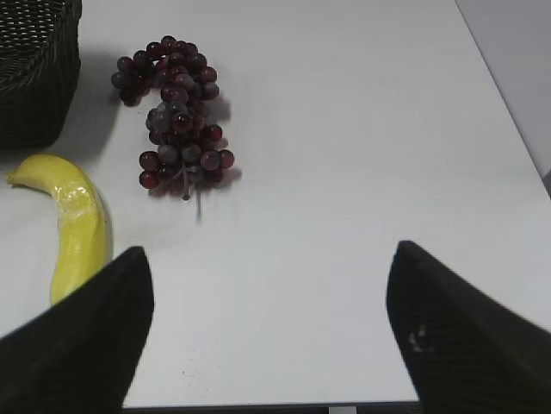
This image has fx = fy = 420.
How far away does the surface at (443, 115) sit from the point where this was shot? Depth: 0.457 meters.
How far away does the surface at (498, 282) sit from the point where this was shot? Depth: 0.346 meters.
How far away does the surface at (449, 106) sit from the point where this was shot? Depth: 0.464 meters.
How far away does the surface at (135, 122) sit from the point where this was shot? Depth: 0.463 meters.
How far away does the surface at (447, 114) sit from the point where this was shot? Depth: 0.457 meters.
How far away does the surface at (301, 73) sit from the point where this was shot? Depth: 0.500 meters.
